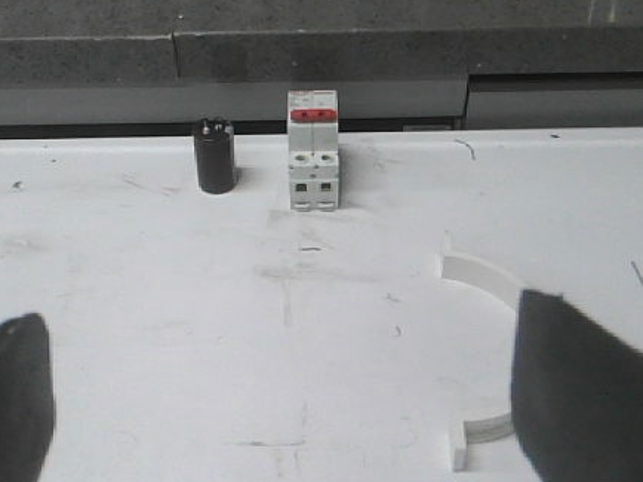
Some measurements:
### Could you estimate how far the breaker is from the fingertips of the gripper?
The breaker sits 15.5 inches from the gripper's fingertips.

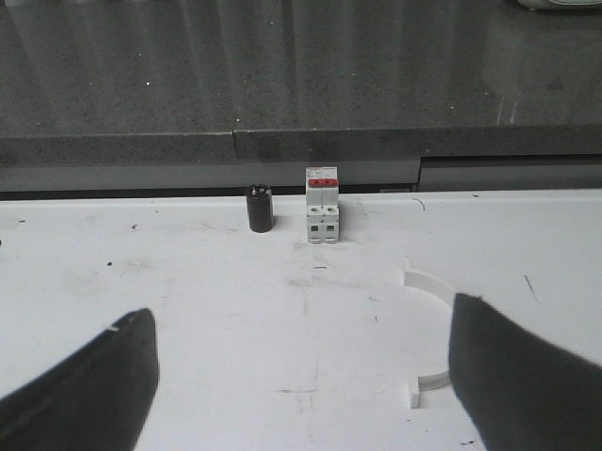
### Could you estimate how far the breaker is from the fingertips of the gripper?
The breaker sits 15.2 inches from the gripper's fingertips.

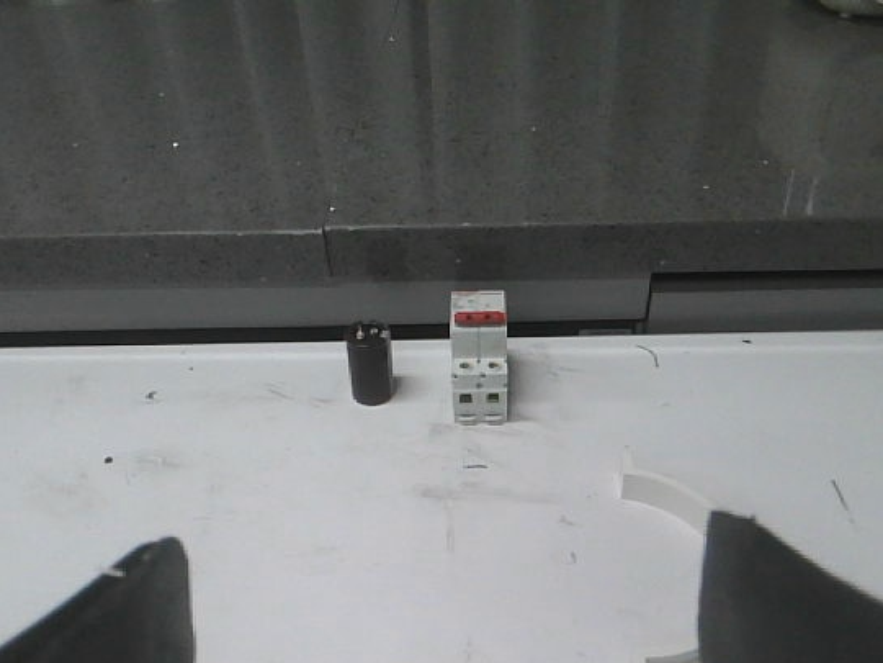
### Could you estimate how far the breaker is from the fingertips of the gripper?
The breaker sits 15.0 inches from the gripper's fingertips.

